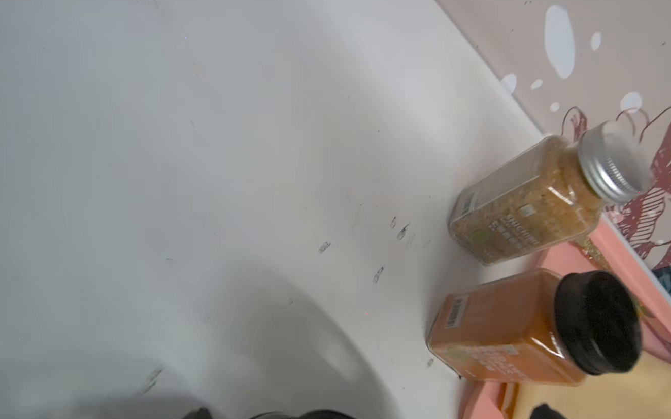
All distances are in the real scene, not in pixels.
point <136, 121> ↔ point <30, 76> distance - 48 mm
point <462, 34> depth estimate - 353 mm
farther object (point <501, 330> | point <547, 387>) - Point <547, 387>
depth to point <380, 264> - 224 mm
